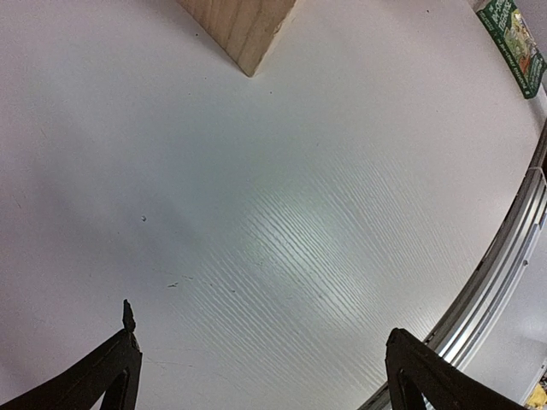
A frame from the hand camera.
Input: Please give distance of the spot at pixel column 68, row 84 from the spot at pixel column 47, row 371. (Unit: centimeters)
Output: Roughly 28.3 centimeters.
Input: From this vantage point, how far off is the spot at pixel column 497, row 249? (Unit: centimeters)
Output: The depth is 34.6 centimeters.
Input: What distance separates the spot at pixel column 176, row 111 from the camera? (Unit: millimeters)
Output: Around 236 millimeters.
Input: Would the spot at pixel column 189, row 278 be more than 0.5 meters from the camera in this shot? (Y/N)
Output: N
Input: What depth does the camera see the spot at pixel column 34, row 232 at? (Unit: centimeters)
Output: The camera is 20.3 centimeters from the spot at pixel column 34, row 232.
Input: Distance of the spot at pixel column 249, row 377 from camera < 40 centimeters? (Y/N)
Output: Y
